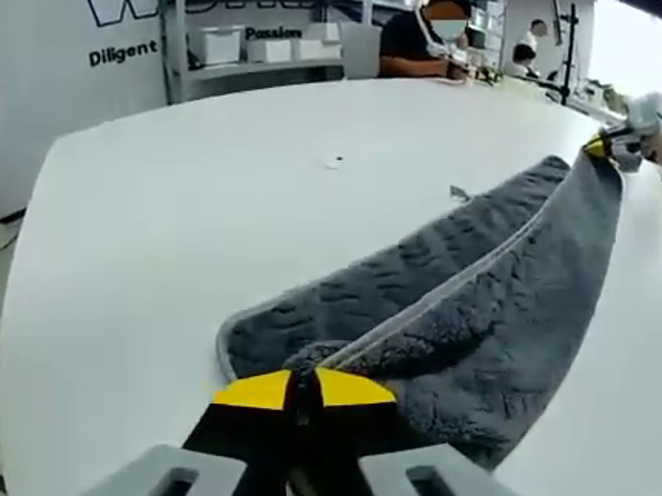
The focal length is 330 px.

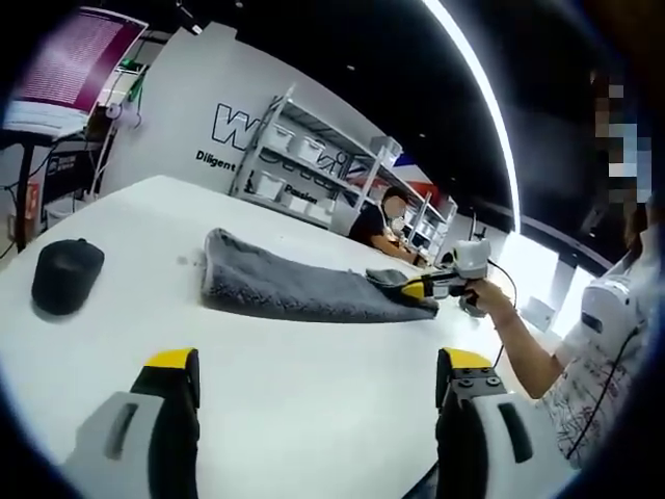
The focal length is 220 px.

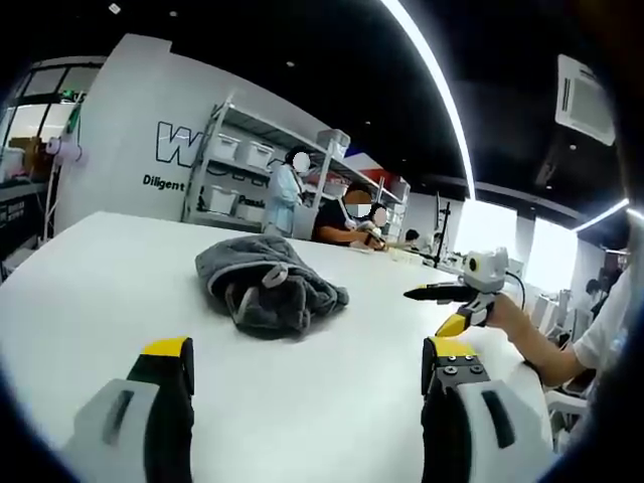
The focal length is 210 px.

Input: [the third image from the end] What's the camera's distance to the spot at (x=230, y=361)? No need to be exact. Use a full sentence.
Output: The picture puts the spot at (x=230, y=361) at a depth of 0.20 metres.
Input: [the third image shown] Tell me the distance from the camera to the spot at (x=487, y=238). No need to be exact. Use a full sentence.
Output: In camera coordinates, the spot at (x=487, y=238) has a depth of 4.57 metres.
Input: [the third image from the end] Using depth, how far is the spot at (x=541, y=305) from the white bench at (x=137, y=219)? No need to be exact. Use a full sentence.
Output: As the crow flies, the spot at (x=541, y=305) to the white bench at (x=137, y=219) is 0.43 metres.
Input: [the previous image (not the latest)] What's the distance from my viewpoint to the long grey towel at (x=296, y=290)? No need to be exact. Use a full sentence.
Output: In camera coordinates, the long grey towel at (x=296, y=290) has a depth of 0.28 metres.
